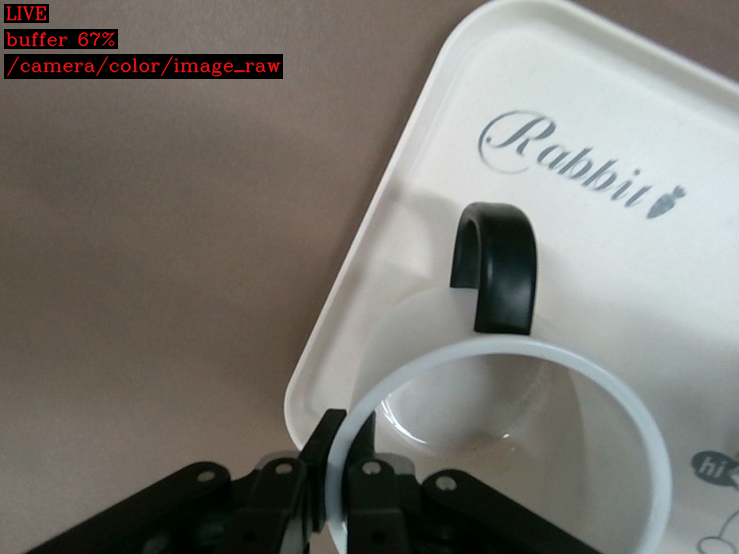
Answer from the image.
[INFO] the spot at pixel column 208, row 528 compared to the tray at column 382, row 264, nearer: The spot at pixel column 208, row 528
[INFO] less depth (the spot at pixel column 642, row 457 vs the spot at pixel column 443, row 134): The spot at pixel column 642, row 457
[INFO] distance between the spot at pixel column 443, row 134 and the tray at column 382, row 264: 6.0 centimetres
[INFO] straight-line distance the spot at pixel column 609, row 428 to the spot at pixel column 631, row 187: 10.1 centimetres
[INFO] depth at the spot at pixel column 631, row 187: 18.5 centimetres
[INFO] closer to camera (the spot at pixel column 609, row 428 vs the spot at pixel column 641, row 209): The spot at pixel column 609, row 428
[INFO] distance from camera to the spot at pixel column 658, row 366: 20.1 centimetres
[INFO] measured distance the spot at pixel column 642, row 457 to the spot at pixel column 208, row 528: 12.0 centimetres
